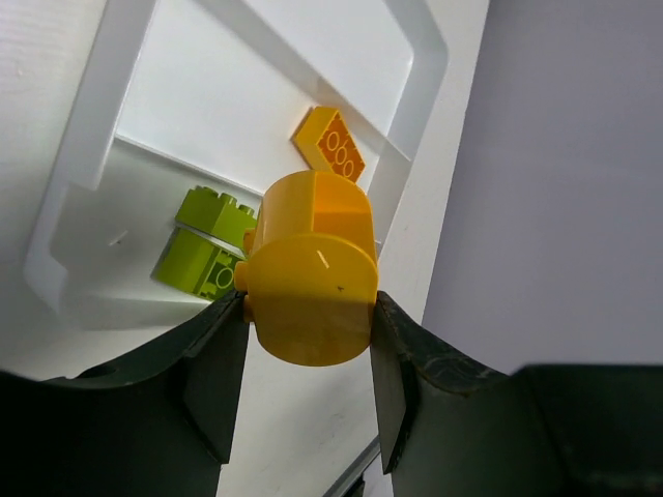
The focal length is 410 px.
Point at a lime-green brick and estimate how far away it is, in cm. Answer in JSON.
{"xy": [212, 212], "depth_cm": 21.6}
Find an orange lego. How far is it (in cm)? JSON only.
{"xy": [323, 140], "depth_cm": 28.0}
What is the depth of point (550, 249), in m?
0.57
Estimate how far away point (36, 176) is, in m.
0.17
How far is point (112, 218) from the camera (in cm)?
19.9
